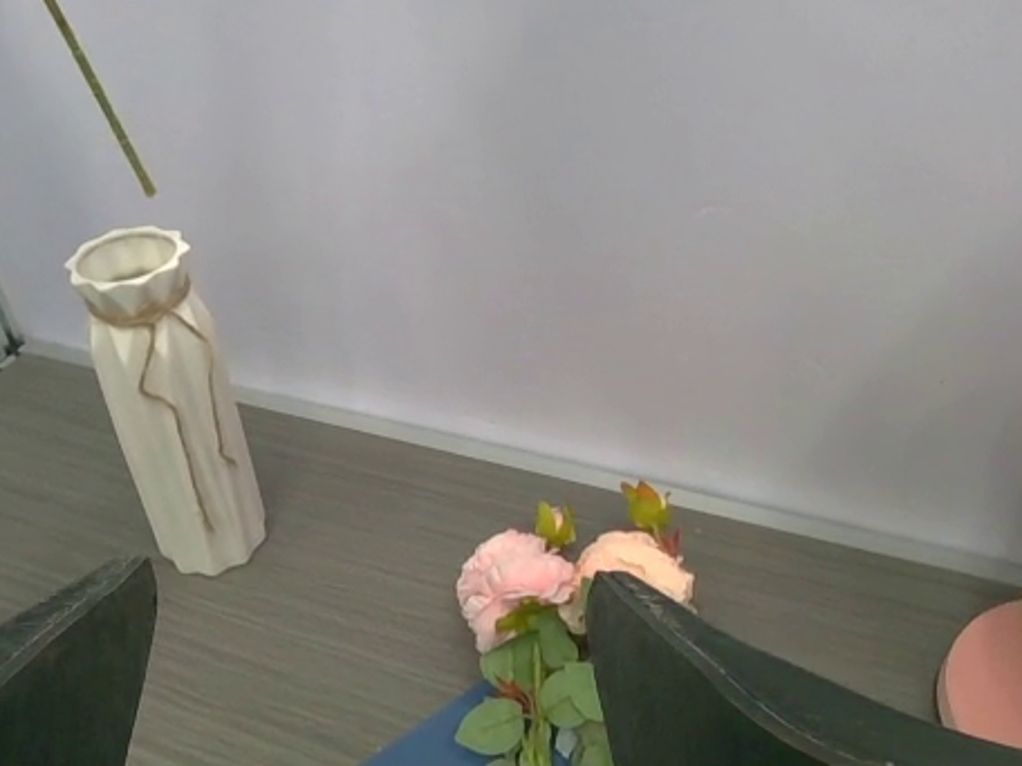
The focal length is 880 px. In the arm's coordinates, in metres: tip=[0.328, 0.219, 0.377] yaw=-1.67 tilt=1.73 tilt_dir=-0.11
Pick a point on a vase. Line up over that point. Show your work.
Vase: at (166, 410)
Going straight down, the gripper lands: below the picture
Error right in the picture: about -0.148 m
Error up in the picture: about 0.330 m
Picture right, in the arm's axes = (cos(yaw), sin(yaw)) = (cos(-1.67), sin(-1.67)) = (-0.099, -0.995)
Picture up, in the arm's axes = (-sin(yaw), cos(yaw)) = (0.995, -0.099)
Move = error right * picture right + error up * picture up = -0.148 * (-0.099, -0.995) + 0.330 * (0.995, -0.099) = (0.343, 0.115) m
Goal = tip + move = (0.328, 0.219) + (0.343, 0.115) = (0.671, 0.334) m
Distance to move = sqrt(0.343^2 + 0.115^2) = 0.362 m
Already lined up (within 0.02 m)? 0.362 >= 0.02, so no
